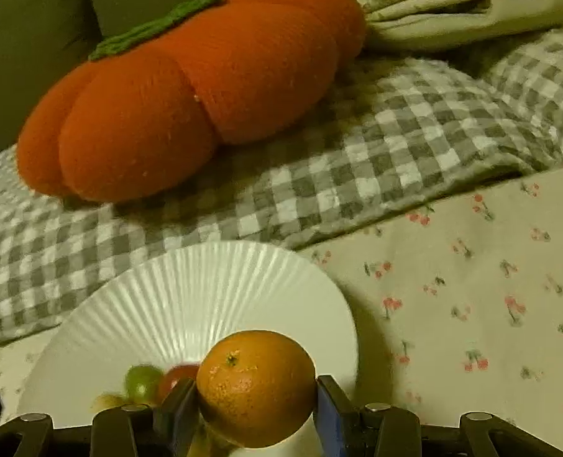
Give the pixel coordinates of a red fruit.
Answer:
(179, 375)

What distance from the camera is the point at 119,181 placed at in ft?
1.07

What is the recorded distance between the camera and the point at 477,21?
0.40 m

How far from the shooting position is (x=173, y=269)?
308mm

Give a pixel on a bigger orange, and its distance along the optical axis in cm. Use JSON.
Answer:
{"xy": [256, 386], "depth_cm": 11.8}

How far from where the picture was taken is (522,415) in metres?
0.18

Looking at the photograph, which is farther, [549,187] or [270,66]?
[270,66]

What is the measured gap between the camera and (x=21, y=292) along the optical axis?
36.8 centimetres

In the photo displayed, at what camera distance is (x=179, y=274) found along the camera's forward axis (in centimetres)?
30.4

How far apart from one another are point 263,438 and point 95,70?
0.37m

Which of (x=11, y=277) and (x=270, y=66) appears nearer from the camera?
(x=270, y=66)

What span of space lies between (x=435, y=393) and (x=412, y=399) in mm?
12

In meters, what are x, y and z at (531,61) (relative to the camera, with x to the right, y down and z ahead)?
(0.237, -0.164, 0.374)

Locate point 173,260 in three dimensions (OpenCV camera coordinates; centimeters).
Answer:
(-7.4, 2.1, 31.1)

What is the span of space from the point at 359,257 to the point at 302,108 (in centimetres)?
11.8

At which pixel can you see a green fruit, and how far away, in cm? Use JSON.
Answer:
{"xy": [142, 381], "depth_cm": 24.5}

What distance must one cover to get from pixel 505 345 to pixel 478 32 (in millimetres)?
338

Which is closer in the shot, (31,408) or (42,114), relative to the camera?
(31,408)

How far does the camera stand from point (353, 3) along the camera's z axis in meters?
0.38

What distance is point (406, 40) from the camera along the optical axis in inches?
17.49
